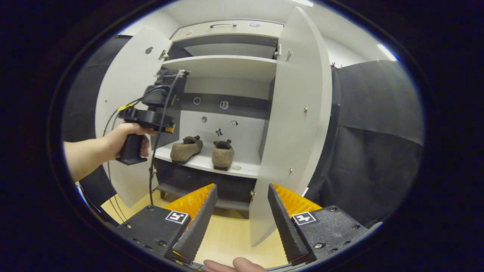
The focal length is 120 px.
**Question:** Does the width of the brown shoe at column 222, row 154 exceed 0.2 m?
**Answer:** no

